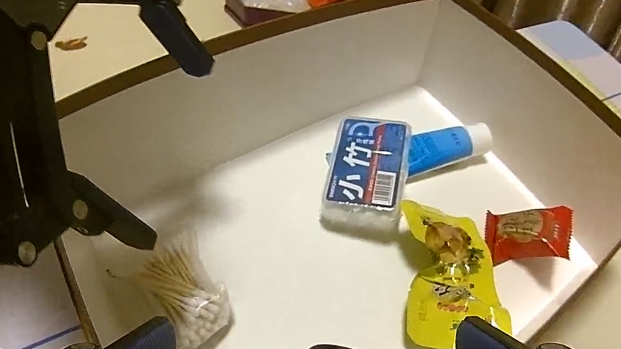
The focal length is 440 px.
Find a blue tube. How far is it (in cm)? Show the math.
Position in the image: (449, 147)
Endpoints: (444, 127), (452, 166)
Size in pixels = sqrt((452 - 444)**2 + (166 - 127)**2) = 40 px
Real size ~ 3.1 cm
Depth = focal length * real size / size in pixels = 440 * 3.1 / 40 = 34.1 cm
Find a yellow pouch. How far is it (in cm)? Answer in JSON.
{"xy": [449, 278], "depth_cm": 26.0}
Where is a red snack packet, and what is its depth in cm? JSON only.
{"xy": [526, 232], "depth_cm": 27.9}
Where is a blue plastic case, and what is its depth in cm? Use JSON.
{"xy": [366, 173], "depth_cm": 29.0}
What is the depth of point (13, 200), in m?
0.12
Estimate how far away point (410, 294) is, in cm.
26.1
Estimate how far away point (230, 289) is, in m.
0.27
